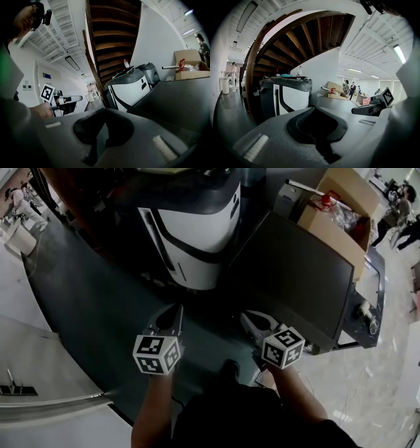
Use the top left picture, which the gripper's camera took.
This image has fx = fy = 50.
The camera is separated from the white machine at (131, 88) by 48.3 cm.
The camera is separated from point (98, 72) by 144.2 cm.
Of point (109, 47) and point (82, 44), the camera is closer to point (109, 47).
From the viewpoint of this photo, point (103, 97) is 162.8 cm away.
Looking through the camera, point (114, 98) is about 71.2 cm away.
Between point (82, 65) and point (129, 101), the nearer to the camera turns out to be point (129, 101).
